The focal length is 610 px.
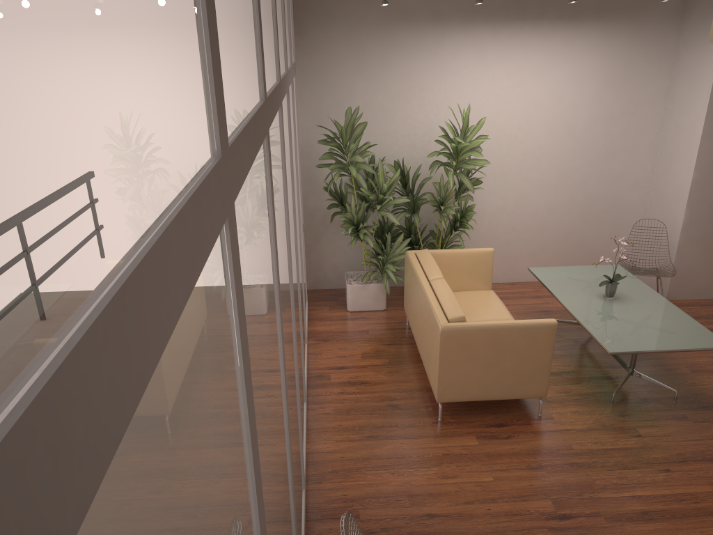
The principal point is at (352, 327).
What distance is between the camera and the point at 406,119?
6.51m

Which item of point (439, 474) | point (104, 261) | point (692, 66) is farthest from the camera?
point (692, 66)

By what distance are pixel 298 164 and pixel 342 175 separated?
72 centimetres

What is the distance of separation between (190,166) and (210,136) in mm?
181

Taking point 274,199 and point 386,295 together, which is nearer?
point 274,199

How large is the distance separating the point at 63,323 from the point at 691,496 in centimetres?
437

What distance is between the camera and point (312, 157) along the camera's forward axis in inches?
260

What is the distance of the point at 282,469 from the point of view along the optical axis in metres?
2.12

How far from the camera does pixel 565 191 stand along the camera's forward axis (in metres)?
6.94

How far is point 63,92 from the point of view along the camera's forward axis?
1.28ft

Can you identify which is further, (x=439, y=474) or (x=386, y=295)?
(x=386, y=295)

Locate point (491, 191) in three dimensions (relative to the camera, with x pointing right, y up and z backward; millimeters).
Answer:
(1569, 1515, -6886)

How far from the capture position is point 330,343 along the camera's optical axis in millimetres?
5947

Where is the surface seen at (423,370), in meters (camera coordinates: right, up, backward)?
(0.63, -0.38, -5.44)

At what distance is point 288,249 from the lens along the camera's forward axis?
10.3 feet

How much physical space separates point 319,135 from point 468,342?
3212 millimetres

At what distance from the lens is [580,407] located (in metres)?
4.85

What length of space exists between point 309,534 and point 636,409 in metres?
2.80

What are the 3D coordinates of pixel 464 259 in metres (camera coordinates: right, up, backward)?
(1.10, 0.66, -5.97)

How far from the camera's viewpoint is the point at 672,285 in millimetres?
6719

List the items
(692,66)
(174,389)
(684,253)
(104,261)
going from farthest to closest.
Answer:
(684,253)
(692,66)
(174,389)
(104,261)

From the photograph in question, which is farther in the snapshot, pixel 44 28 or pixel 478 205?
pixel 478 205

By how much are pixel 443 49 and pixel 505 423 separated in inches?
153
